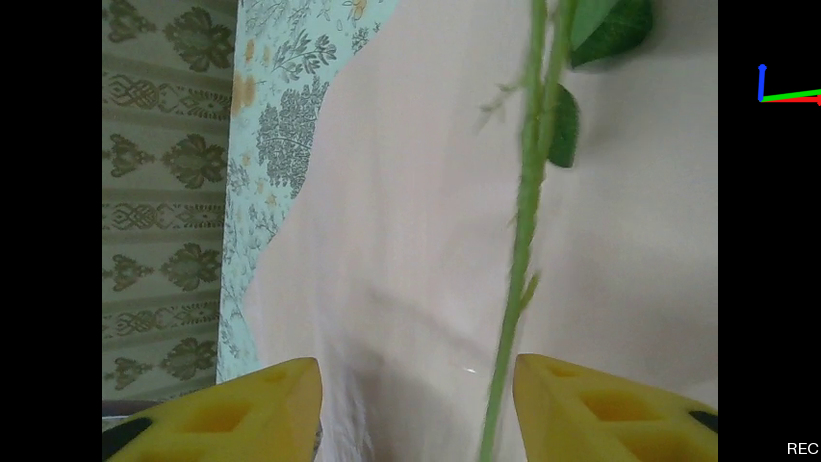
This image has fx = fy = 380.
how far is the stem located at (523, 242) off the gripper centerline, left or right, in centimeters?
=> 4.4 cm right
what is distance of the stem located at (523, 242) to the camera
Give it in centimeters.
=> 15.3 cm
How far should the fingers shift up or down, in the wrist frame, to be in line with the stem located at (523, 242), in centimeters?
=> 0.3 cm up
